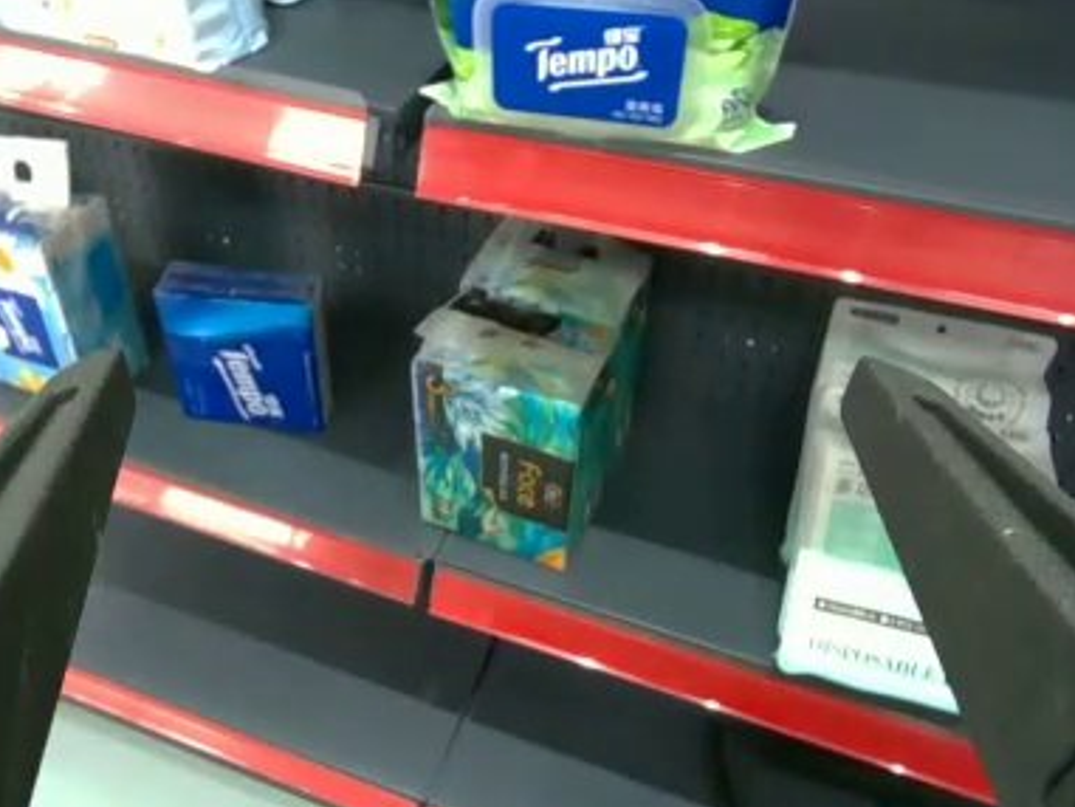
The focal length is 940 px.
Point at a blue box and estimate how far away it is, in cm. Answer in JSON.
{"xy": [241, 314], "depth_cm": 79.8}
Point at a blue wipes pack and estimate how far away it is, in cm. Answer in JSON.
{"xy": [610, 35], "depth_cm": 43.8}
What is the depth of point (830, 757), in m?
1.01
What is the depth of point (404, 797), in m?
0.98
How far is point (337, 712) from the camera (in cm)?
105.2
